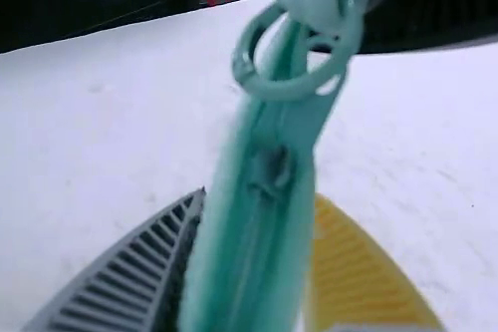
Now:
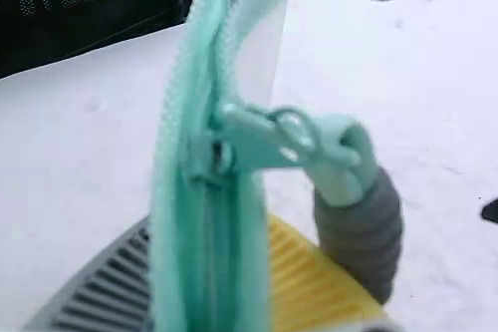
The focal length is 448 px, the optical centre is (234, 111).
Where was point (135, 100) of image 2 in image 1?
[138, 84]
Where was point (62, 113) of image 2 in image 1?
[63, 92]
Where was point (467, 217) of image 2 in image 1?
[459, 222]
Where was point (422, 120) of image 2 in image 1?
[421, 124]
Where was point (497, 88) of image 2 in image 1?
[496, 97]
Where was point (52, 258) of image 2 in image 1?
[49, 237]
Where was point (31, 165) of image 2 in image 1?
[31, 142]
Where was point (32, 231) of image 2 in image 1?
[30, 209]
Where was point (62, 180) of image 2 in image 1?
[61, 160]
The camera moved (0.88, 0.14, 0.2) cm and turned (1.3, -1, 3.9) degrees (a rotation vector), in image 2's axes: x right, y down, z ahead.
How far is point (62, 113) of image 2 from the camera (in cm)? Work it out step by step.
Match in image 1: (63, 92)
Lens distortion: small
Without the rotation = (63, 92) rotated by (-1.3, 1, -3.9) degrees = (71, 114)
Parallax in x = 71 - 62 = 9 px, too small to triangulate
Depth by eye ≈ 42.2 cm
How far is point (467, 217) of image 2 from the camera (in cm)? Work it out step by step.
Match in image 1: (459, 222)
Lens distortion: small
Without the rotation = (459, 222) rotated by (-1.3, 1, -3.9) degrees = (478, 218)
Parallax in x = 478 - 467 = 11 px
Pixels from centre = 478 - 234 = 244 px
Depth = (focal length * move right - pixels from centre * move ahead) / parallax = (448 * 0.88 - 244 * 0.2) / 11 = (394.24 - 48.8) / 11 = 345.44 / 11 = 31.4 cm
